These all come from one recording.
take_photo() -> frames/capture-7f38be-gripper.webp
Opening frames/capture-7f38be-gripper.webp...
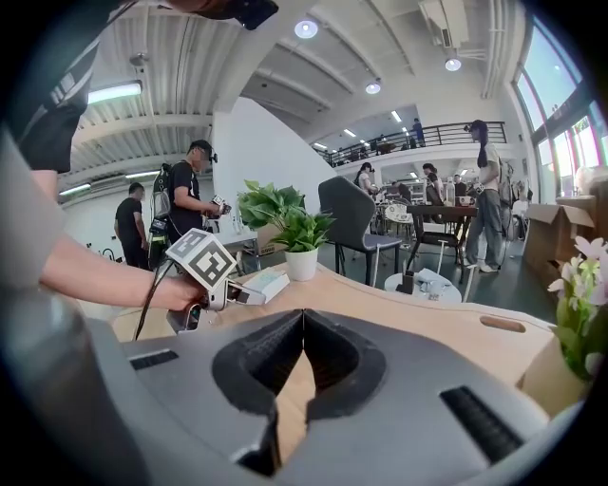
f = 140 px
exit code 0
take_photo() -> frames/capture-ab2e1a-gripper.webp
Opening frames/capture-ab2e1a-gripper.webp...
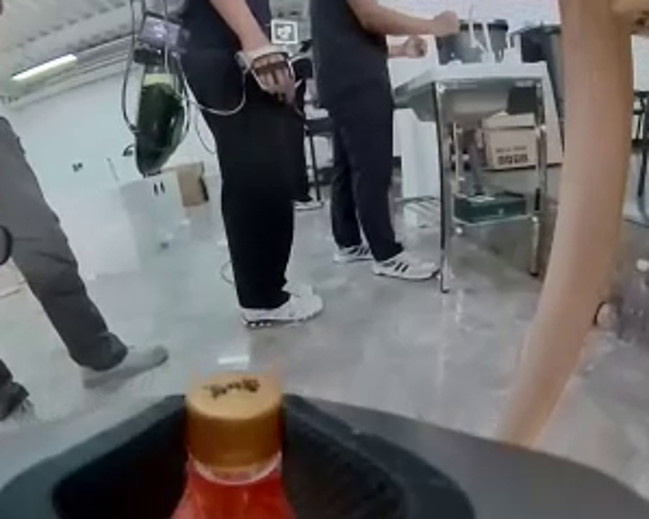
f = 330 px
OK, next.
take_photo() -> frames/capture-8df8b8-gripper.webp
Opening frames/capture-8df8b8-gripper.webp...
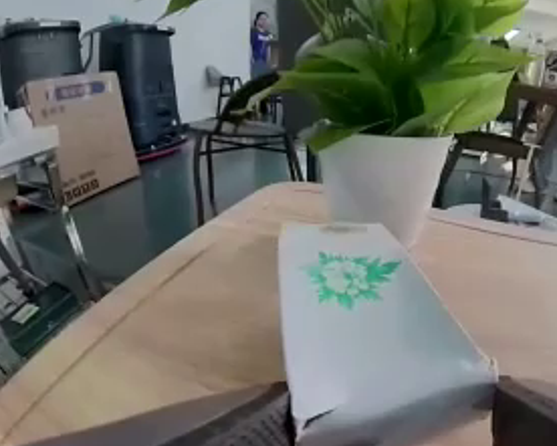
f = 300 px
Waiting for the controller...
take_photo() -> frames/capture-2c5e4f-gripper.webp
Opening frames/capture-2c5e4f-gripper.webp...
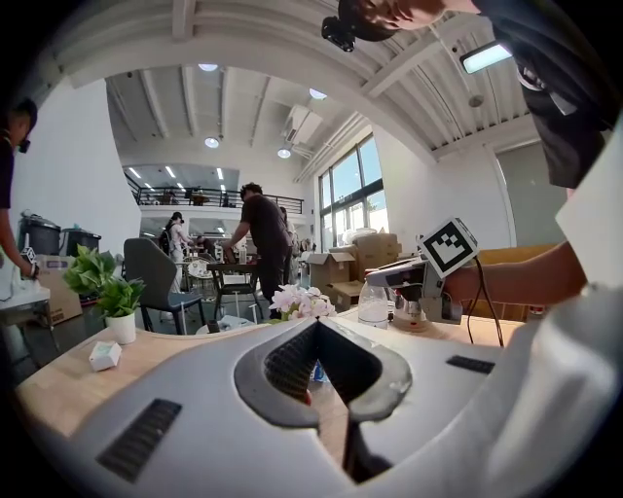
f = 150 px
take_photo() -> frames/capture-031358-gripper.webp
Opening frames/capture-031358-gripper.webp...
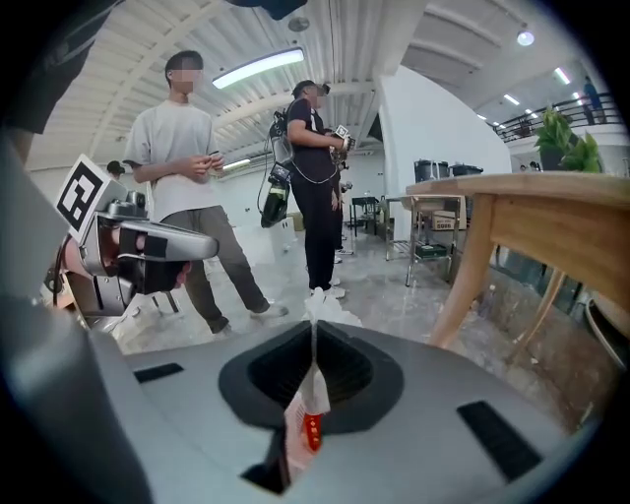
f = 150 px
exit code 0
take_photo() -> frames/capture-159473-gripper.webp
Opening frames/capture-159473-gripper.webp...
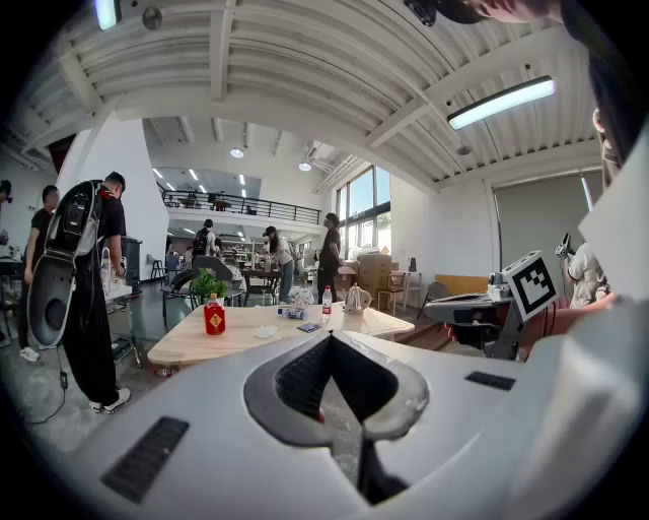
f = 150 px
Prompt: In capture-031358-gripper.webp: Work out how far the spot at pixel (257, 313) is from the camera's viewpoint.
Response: I'd estimate 1036 mm.

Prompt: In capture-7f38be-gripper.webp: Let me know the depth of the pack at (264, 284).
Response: The pack at (264, 284) sits about 337 mm away.

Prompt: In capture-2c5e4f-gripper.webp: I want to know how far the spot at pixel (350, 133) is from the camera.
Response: It's about 4069 mm away.

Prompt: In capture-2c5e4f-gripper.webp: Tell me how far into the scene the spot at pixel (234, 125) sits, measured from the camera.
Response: 4565 mm from the camera.

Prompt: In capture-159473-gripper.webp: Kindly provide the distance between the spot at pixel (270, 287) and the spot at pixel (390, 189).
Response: approx 3872 mm

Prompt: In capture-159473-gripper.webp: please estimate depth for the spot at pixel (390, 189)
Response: Around 3881 mm.

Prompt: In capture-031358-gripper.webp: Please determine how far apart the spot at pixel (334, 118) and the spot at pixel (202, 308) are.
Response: ~4207 mm

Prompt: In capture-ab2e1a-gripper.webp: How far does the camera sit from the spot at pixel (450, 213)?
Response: Depth: 1185 mm.

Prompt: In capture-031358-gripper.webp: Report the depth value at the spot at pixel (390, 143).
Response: Maybe 1665 mm.

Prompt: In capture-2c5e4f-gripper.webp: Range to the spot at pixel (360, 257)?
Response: The camera is 2596 mm from the spot at pixel (360, 257).

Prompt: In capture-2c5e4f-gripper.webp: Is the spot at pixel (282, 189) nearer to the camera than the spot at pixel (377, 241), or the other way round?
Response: It's the spot at pixel (377, 241).

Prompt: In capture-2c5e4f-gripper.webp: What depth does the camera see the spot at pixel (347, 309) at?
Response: Maybe 1749 mm.

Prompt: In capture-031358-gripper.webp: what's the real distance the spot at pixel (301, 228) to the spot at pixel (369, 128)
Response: About 3561 mm.

